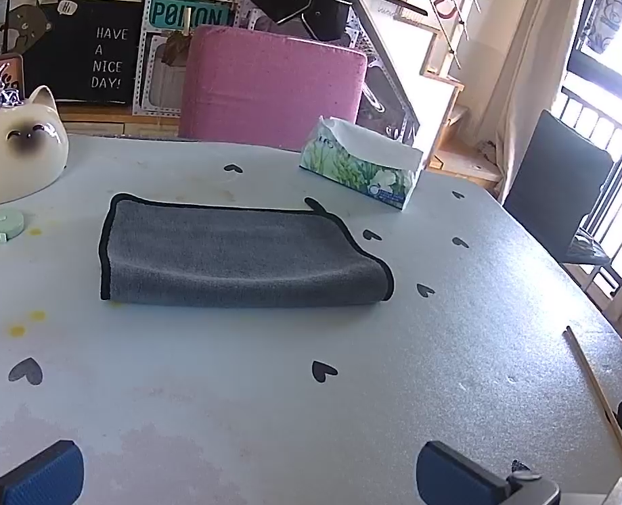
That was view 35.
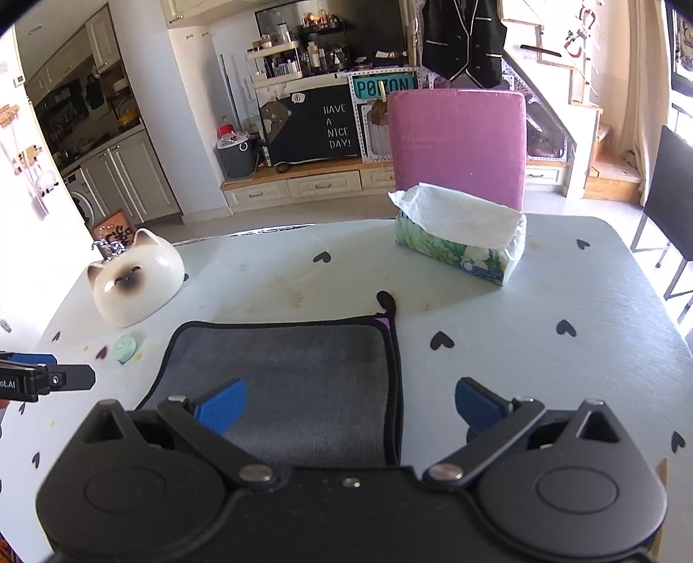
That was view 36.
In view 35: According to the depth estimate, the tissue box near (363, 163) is 74.2 centimetres from the camera.
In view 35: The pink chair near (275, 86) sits 198.2 centimetres from the camera.
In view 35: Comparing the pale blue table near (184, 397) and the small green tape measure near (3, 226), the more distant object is the small green tape measure.
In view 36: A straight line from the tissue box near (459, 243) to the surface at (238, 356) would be 29.2 centimetres long.
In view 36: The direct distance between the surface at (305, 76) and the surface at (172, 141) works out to 101.3 centimetres.
